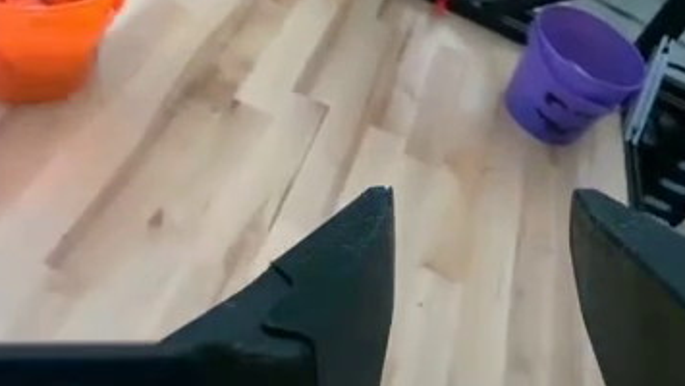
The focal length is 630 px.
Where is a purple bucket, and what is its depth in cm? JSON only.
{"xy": [579, 78], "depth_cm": 67.5}
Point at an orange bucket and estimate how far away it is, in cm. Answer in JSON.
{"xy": [18, 49], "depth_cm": 46.0}
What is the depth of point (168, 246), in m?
0.48
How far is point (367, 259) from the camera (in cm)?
7.8
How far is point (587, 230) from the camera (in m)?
0.10
